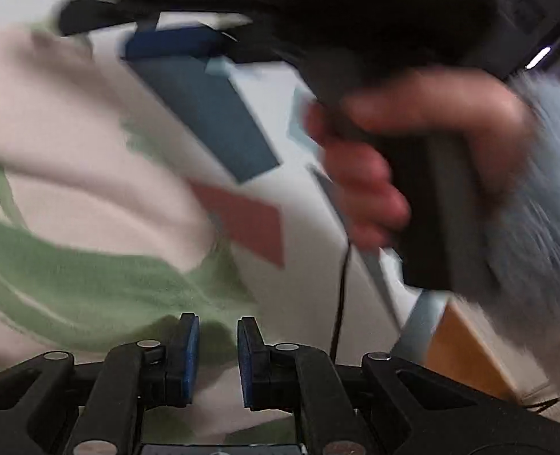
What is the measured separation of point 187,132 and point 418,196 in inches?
7.33

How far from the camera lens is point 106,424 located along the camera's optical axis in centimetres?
6.5

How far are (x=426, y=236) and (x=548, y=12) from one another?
14.040 feet

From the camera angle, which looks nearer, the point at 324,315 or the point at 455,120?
the point at 455,120

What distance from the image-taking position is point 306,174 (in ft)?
1.187

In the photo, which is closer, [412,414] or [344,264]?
[412,414]

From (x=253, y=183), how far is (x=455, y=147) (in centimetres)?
16.9

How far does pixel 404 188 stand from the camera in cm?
17.5

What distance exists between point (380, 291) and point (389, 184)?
0.538 ft

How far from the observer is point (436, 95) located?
148mm

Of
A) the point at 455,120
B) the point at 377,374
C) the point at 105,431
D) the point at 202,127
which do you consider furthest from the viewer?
the point at 202,127

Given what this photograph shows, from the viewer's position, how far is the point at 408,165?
171 mm

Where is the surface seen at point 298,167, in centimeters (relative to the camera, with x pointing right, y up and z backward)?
(1.6, 5.1, -36.1)

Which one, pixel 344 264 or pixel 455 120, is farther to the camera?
pixel 344 264

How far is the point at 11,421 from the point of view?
58mm

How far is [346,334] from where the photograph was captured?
0.883ft

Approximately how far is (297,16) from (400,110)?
52 millimetres

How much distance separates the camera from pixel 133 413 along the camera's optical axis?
0.229ft

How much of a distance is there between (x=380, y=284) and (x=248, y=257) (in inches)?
4.93

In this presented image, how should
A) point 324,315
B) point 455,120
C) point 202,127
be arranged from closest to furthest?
point 455,120, point 324,315, point 202,127

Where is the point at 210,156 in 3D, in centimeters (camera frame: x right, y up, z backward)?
(-4.9, 5.0, -29.8)

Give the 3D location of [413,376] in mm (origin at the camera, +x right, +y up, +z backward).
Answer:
(31, -33, -89)

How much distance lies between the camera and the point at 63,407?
3.05 inches
